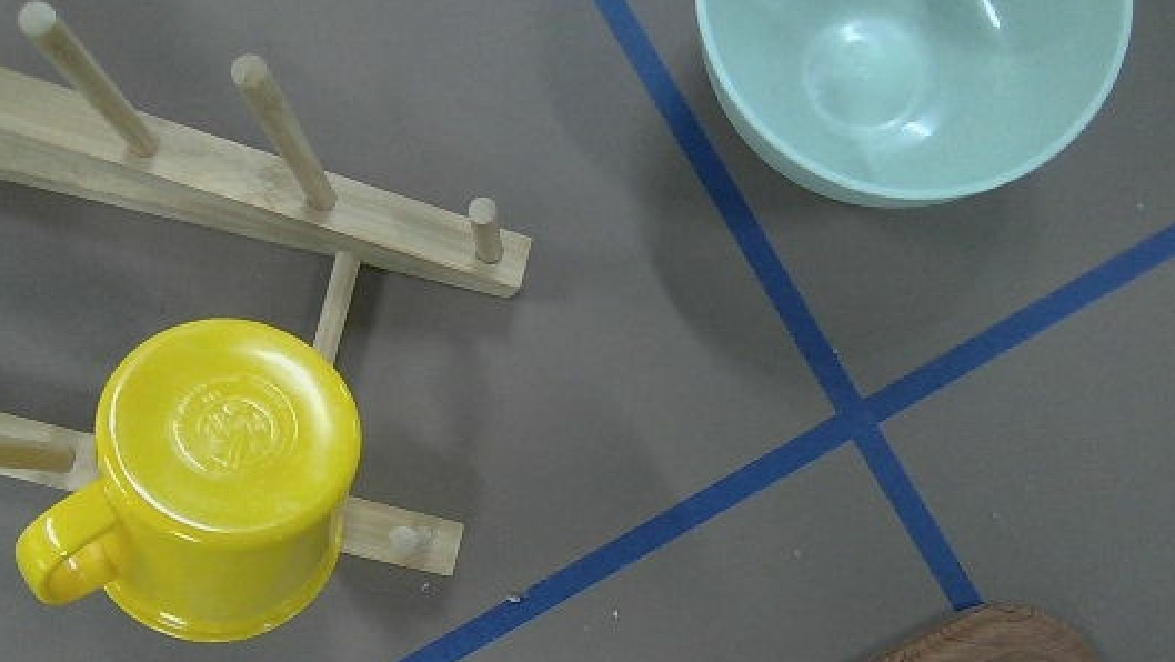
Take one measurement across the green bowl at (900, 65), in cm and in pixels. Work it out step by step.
Physical size ≈ 12.5 cm
Edges: (707, 64), (1120, 64)
Size in pixels = 1120 - 707 = 413 px
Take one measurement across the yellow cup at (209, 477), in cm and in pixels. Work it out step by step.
Physical size ≈ 6.1 cm
Edges: (96, 448), (339, 511)
Size in pixels = sqrt((339 - 96)^2 + (511 - 448)^2) = 251 px
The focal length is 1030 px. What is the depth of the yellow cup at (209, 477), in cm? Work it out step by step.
Distance = focal length * physical size / size in pixels = 1030 * 6.1 / 251 = 25.0 cm
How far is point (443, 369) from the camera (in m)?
0.367
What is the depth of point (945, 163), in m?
0.345
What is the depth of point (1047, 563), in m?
0.358
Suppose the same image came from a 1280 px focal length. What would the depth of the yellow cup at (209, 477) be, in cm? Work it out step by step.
Distance = focal length * physical size / size in pixels = 1280 * 6.1 / 251 = 31.1 cm
